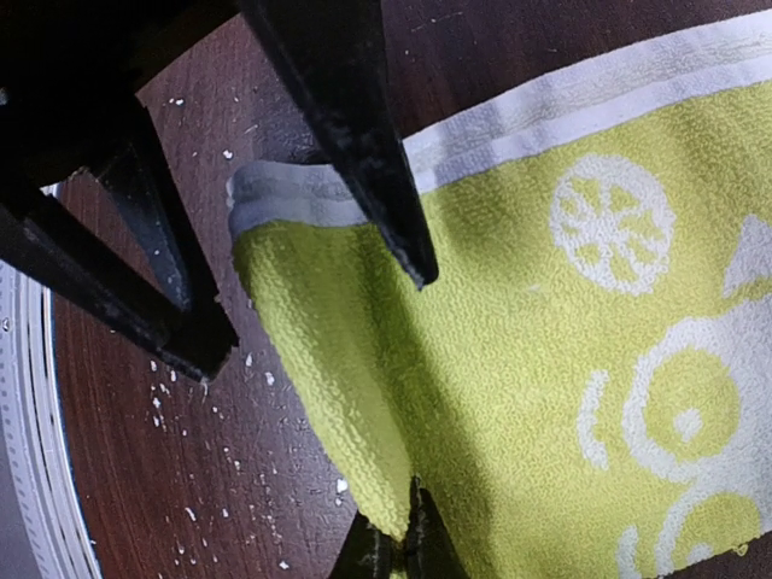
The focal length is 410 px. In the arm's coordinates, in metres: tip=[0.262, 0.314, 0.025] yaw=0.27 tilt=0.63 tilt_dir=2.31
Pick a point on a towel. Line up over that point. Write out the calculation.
Towel: at (572, 389)
Spot straight below the gripper: (403, 500)
Gap right in the image ≈ 0.041 m
Gap up in the image ≈ 0.029 m
Image right, in the arm's axes = (cos(yaw), sin(yaw)) = (cos(0.27), sin(0.27)) = (0.964, 0.267)
Image up, in the arm's axes = (-sin(yaw), cos(yaw)) = (-0.267, 0.964)
Move = gap right × image right + gap up × image up = 0.041 × (0.964, 0.267) + 0.029 × (-0.267, 0.964) = (0.032, 0.039) m
Goal = tip + move = (0.262, 0.314) + (0.032, 0.039) = (0.294, 0.353) m
Distance to move = √(0.032² + 0.039²) = 0.050 m
Already lined up (within 0.02 m)? 0.050 ≥ 0.02, so no
